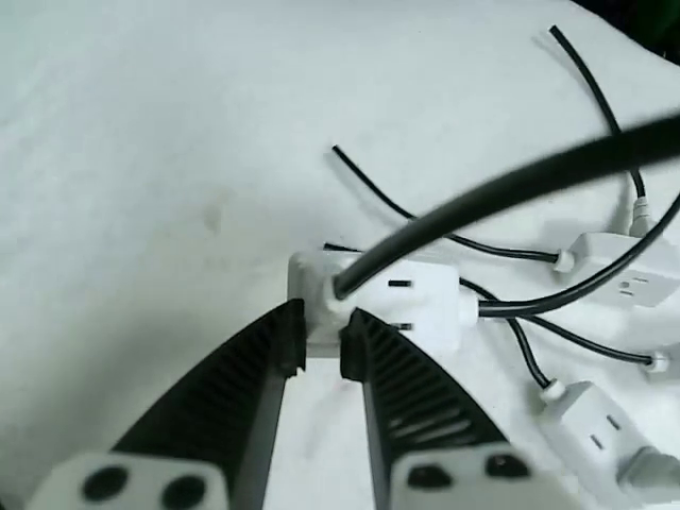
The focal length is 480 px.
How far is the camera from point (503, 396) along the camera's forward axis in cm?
22.4

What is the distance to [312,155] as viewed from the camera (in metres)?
0.262

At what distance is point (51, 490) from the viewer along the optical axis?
0.069 meters

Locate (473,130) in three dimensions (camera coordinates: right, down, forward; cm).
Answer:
(7.2, -7.4, 28.2)

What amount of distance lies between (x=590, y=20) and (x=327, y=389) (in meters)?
0.306

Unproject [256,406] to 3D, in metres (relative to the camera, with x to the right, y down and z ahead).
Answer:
(-0.019, 0.030, 0.094)

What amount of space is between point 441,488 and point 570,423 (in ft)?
0.523

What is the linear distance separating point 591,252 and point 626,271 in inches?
0.72

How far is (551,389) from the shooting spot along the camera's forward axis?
8.60 inches

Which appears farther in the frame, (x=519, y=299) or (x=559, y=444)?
(x=519, y=299)

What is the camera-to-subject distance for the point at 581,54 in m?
0.317

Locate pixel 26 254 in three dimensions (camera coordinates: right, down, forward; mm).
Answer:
(-150, 0, 221)

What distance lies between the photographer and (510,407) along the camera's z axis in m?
0.223

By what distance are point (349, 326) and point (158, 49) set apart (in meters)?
0.227

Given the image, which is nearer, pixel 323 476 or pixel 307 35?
pixel 323 476

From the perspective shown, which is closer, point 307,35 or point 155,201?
point 155,201

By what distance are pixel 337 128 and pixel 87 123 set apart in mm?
131

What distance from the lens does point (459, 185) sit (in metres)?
0.265

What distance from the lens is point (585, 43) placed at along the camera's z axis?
1.056 ft

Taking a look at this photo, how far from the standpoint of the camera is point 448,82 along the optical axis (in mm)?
294

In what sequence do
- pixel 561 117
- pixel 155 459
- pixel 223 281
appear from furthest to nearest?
pixel 561 117
pixel 223 281
pixel 155 459

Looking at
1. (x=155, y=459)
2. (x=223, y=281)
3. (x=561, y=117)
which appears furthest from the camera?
(x=561, y=117)

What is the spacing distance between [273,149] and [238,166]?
0.84 inches
